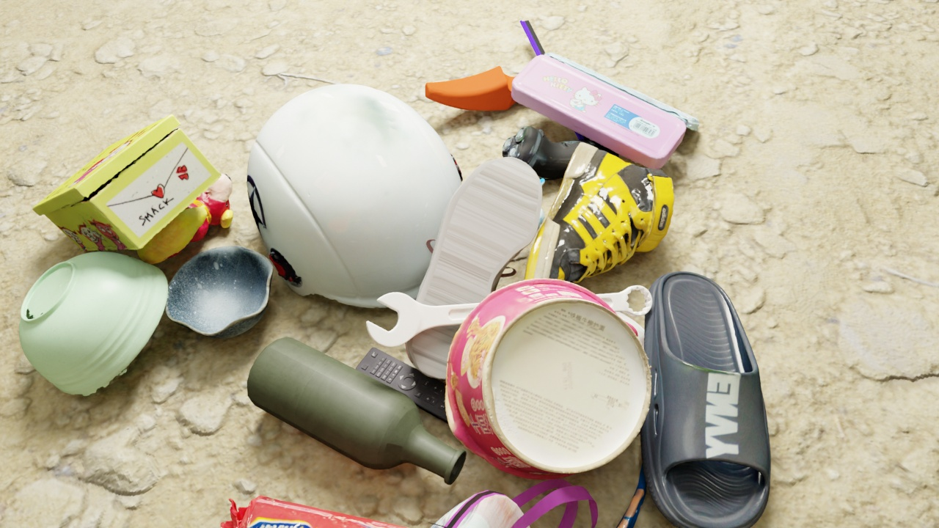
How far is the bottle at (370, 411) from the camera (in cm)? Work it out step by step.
Edge pixels: (254, 361), (462, 469)
Physical span across the view ≈ 21.0 cm
Span in pixels = √((462 - 254)² + (469 - 361)²) = 234 px
Focal length ≈ 670 px
Depth = focal length × physical span / span in pixels = 670 × 21.0 / 234 = 60.1 cm
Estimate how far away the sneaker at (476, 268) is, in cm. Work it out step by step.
Edge pixels: (530, 166), (409, 357)
Physical span across the view ≈ 22.6 cm
Span in pixels = √((530 - 409)² + (357 - 166)²) = 226 px
Depth = focal length × physical span / span in pixels = 670 × 22.6 / 226 = 67.0 cm
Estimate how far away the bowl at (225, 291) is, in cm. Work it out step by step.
Edge pixels: (168, 291), (270, 291)
Physical span across the view ≈ 10.6 cm
Span in pixels = 270 - 168 = 102 px
Depth = focal length × physical span / span in pixels = 670 × 10.6 / 102 = 69.6 cm
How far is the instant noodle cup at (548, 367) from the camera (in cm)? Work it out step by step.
Edge pixels: (445, 380), (651, 380)
Physical span across the view ≈ 17.2 cm
Span in pixels = 651 - 445 = 206 px
Depth = focal length × physical span / span in pixels = 670 × 17.2 / 206 = 55.9 cm
